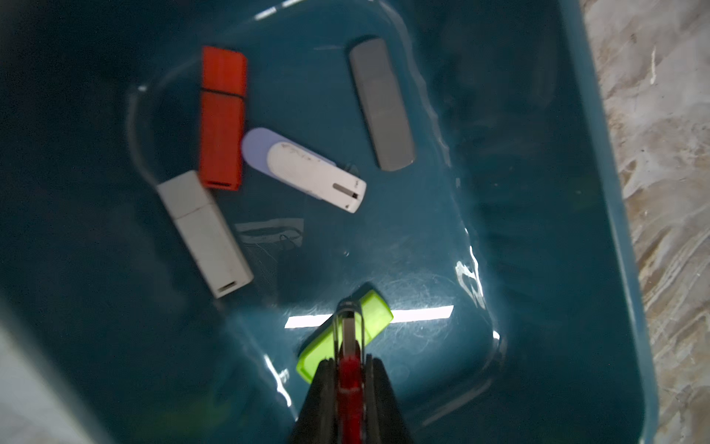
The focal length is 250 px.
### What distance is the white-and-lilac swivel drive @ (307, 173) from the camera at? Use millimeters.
116 mm.

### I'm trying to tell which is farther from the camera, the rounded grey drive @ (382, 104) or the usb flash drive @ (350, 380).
The rounded grey drive.

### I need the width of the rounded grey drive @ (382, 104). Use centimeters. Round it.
2 cm.

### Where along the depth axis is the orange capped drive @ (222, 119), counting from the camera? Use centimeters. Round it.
11 cm.

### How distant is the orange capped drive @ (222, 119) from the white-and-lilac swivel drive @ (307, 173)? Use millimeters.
41 mm.

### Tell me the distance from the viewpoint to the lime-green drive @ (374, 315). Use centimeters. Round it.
13 cm.

